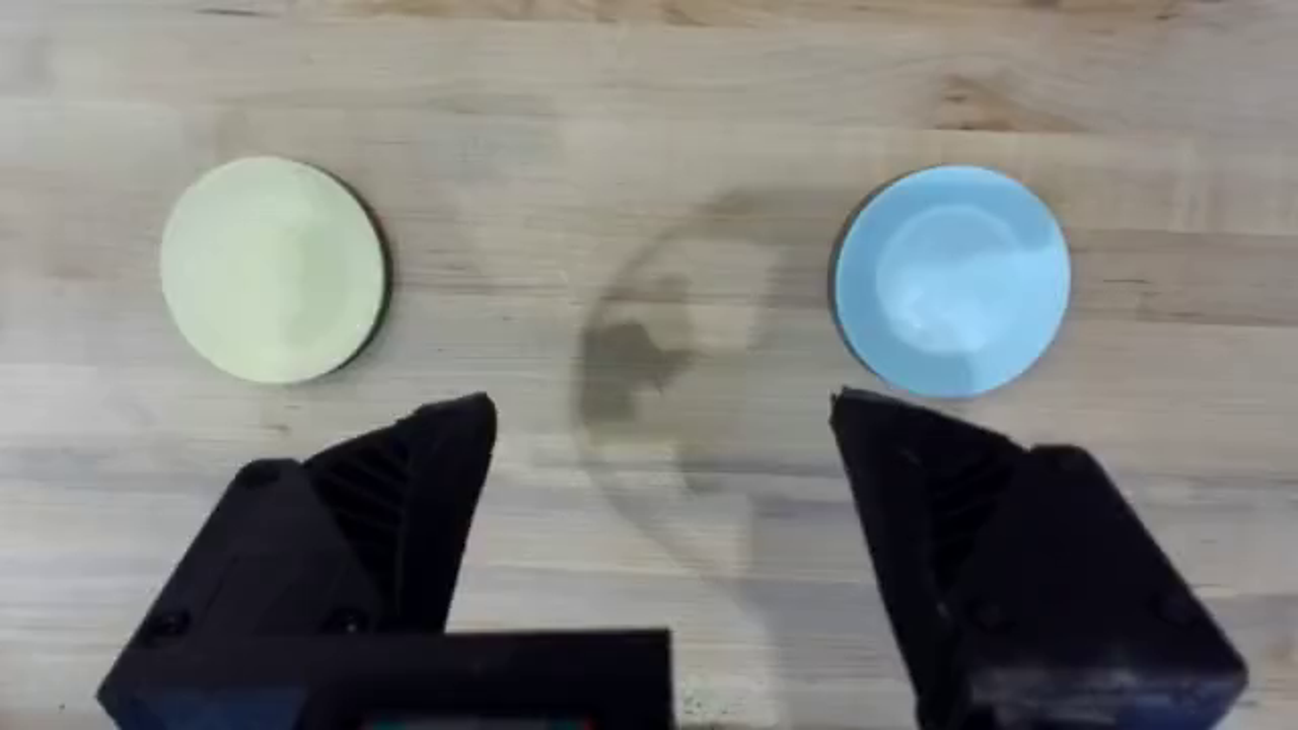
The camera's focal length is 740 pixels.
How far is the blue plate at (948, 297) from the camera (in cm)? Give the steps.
Physical size ≈ 11.5 cm
Edges: (834, 281), (1069, 281)
Apparent size = 1069 − 834 = 235 px
Distance from the camera = focal length × physical size / apparent size = 740 × 11.5 / 235 = 36.2 cm
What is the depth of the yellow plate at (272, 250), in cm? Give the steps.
Physical size ≈ 11.5 cm
Edges: (273, 159), (273, 382)
Apparent size = 382 − 159 = 223 px
Distance from the camera = focal length × physical size / apparent size = 740 × 11.5 / 223 = 38.2 cm
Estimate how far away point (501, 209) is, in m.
0.377
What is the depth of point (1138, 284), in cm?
37.3
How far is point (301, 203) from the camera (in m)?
0.378
